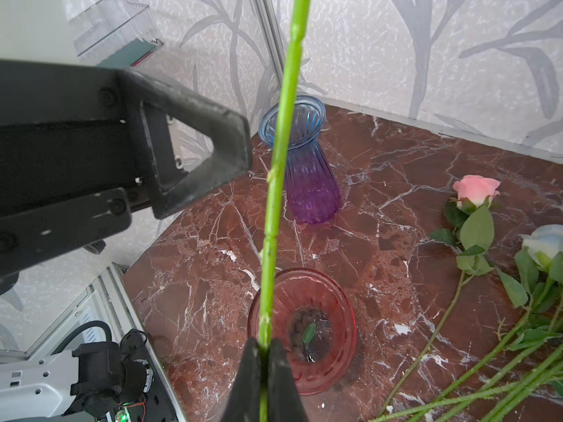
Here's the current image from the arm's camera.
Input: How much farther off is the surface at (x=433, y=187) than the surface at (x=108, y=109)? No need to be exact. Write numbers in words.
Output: Three hundred eighty-two millimetres.
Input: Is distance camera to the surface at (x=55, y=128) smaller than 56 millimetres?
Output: No.
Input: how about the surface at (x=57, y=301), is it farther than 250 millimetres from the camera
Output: Yes.
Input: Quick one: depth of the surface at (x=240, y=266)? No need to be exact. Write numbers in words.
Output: Five hundred eight millimetres.
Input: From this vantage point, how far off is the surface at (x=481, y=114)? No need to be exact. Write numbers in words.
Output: Five hundred two millimetres.
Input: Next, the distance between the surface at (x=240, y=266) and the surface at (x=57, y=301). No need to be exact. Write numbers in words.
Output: Five hundred six millimetres.
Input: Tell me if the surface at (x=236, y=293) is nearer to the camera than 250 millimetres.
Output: No.
